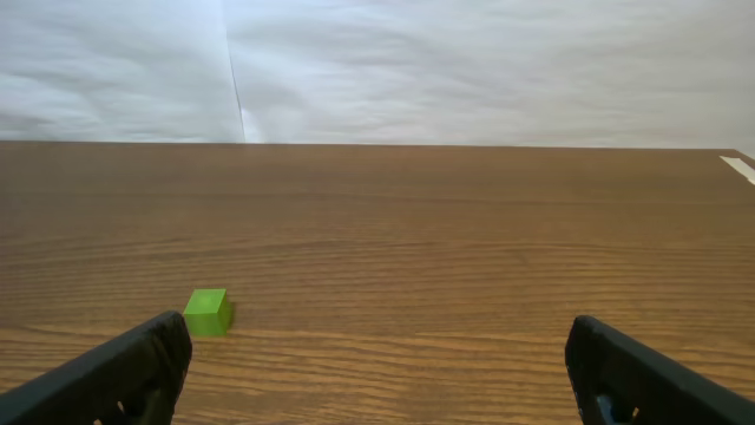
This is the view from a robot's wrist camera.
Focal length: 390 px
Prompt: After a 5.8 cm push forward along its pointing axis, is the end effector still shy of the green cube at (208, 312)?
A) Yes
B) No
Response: A) Yes

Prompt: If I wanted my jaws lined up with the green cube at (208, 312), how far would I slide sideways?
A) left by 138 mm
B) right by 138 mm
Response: A) left by 138 mm

